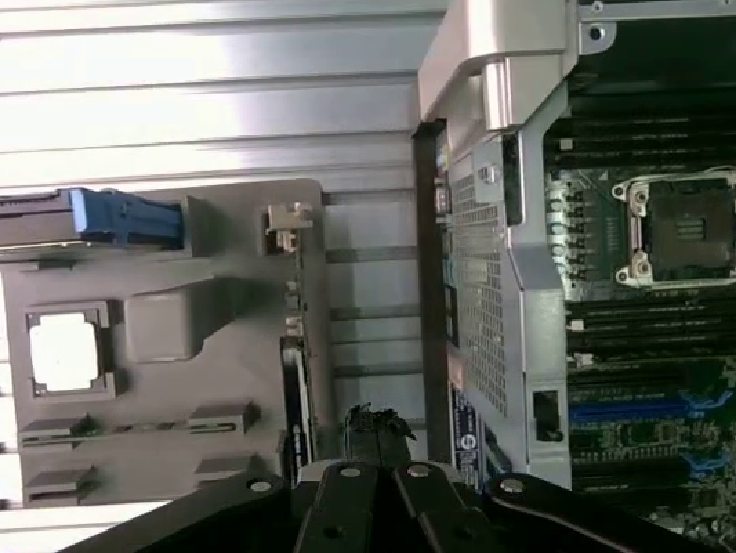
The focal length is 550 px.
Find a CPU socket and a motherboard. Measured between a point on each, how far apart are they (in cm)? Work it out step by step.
CPU socket: pixel (692, 228), depth ≈ 35.5 cm
Motherboard: pixel (671, 195), depth ≈ 35.4 cm
Gap in the image plane ≈ 2.6 cm
Depth gap = 35.5 - 35.4 = 0.1 cm
Total distance = sqrt(gap in the image plane^2 + depth gap^2) = sqrt(2.6^2 + 0.1^2) = 2.6 cm
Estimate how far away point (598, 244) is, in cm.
35.5
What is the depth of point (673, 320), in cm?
35.7
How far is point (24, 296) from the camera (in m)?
0.364
